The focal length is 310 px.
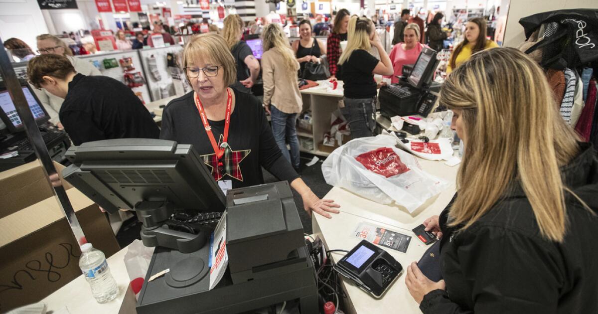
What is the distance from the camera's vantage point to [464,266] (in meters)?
0.70

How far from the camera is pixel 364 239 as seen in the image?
1.21 meters

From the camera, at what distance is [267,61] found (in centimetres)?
283

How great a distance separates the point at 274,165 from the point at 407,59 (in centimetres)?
283

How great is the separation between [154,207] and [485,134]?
0.84 m

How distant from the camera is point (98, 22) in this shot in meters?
12.4

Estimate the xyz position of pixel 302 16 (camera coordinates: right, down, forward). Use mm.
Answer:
(115, -4336, 9430)

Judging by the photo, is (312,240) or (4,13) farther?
(4,13)

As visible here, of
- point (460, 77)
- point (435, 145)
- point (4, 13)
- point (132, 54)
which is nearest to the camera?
point (460, 77)

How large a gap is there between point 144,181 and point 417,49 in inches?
142

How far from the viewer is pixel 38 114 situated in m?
2.64

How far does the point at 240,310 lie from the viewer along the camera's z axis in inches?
29.2

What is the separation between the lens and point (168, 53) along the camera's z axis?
13.0 ft

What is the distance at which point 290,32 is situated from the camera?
539 cm

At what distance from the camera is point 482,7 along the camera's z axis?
10.8 m

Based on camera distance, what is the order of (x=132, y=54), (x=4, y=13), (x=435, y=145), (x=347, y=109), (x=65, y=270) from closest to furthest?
(x=65, y=270) → (x=435, y=145) → (x=347, y=109) → (x=132, y=54) → (x=4, y=13)

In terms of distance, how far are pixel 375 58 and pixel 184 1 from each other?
487 inches

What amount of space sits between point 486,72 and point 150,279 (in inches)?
37.0

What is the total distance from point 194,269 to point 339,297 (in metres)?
0.54

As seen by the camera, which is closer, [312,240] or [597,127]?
[312,240]

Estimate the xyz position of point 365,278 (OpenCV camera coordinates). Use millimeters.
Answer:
(223, 411, 1033)

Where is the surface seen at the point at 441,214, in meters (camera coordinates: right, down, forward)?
(0.47, 0.19, 1.01)
